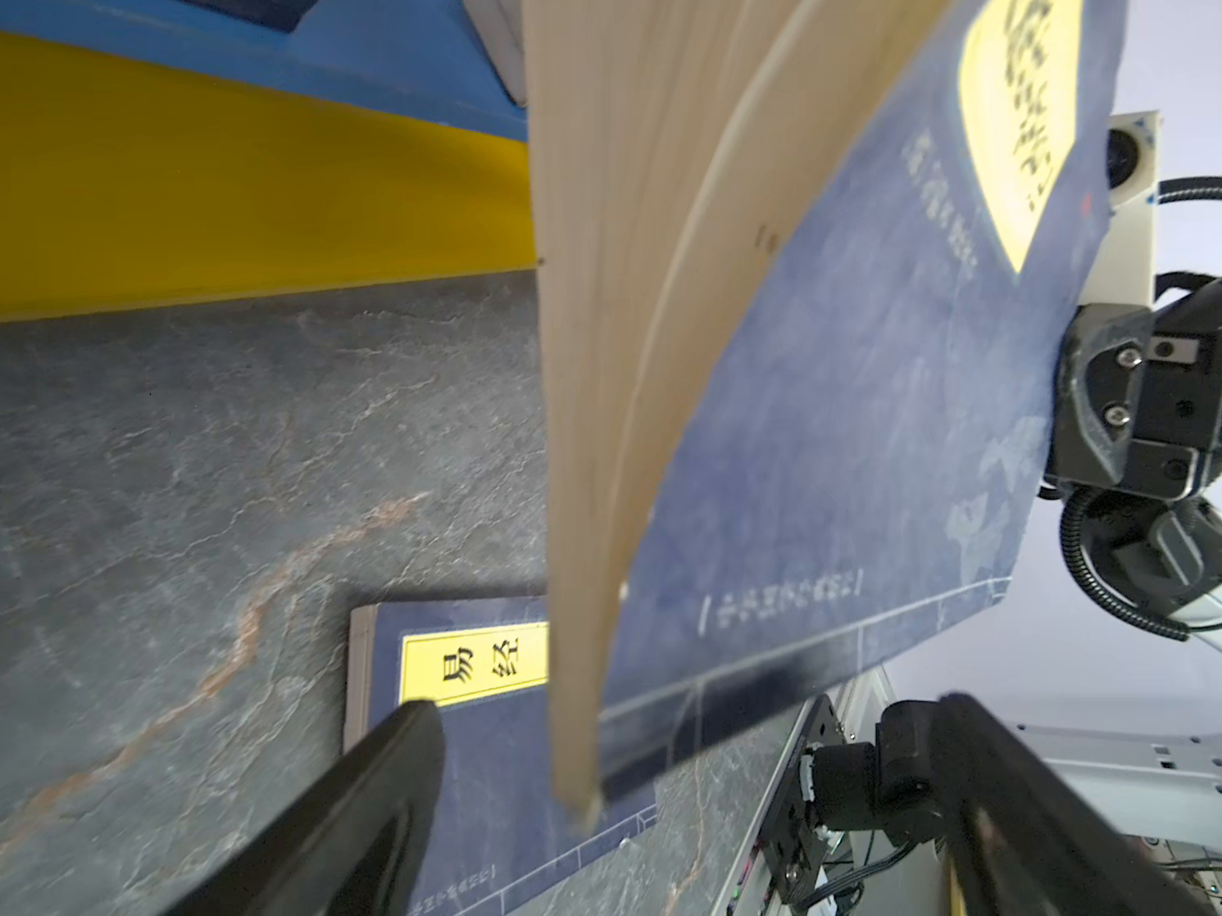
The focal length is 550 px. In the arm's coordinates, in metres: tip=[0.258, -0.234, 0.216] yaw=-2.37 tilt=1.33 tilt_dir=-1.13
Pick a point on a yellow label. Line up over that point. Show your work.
Yellow label: pixel (461, 664)
Going straight down, the gripper lands at: (199, 835)
Offset right in the picture ≈ 0.075 m
Offset up in the picture ≈ 0.067 m
Picture right, in the arm's axes = (cos(yaw), sin(yaw)) = (cos(-2.37), sin(-2.37)) = (-0.717, -0.697)
Picture up, in the arm's axes = (-sin(yaw), cos(yaw)) = (0.697, -0.717)
Move = offset right × picture right + offset up × picture up = 0.075 × (-0.717, -0.697) + 0.067 × (0.697, -0.717) = (-0.007, -0.100) m
Target = tip + move = (0.258, -0.234) + (-0.007, -0.100) = (0.251, -0.334) m
Distance to move = √((-0.007)² + (-0.100)²) = 0.100 m
Lined up already (within 0.02 m)? 0.100 ≥ 0.02, so no
